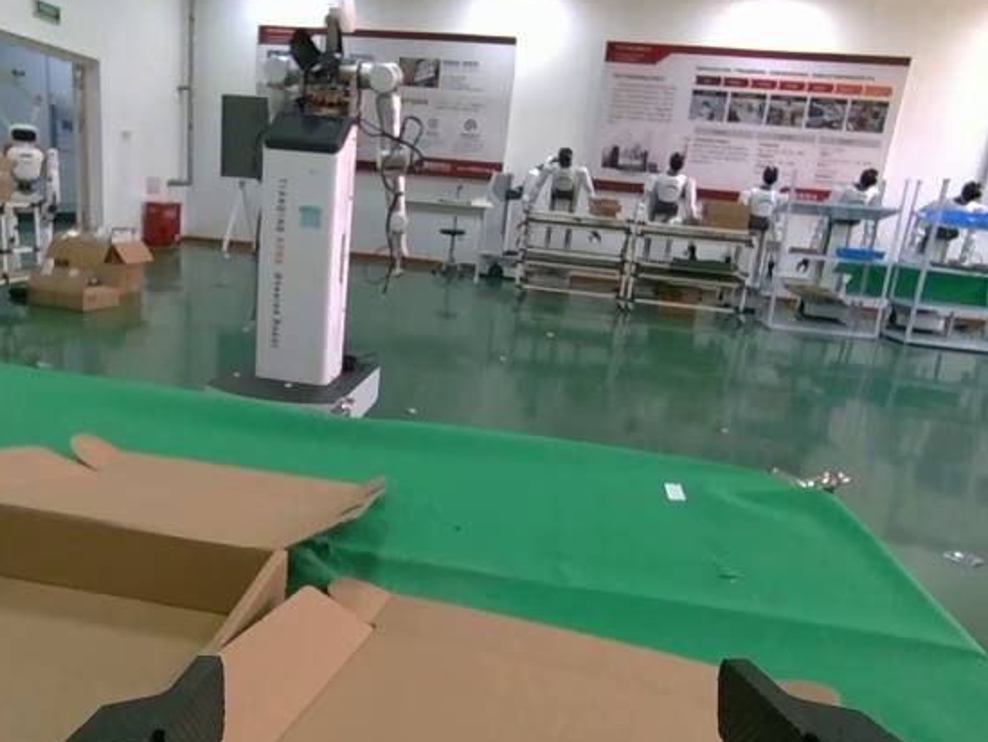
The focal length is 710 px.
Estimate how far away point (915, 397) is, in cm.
413.5
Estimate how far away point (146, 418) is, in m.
0.790
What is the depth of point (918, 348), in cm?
531.7
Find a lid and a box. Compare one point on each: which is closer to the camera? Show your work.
Lid: pixel (207, 503), depth ~ 57.5 cm
Box: pixel (720, 215), depth ~ 581.1 cm
Comparison: 57.5 < 581.1
Closer to the camera: lid
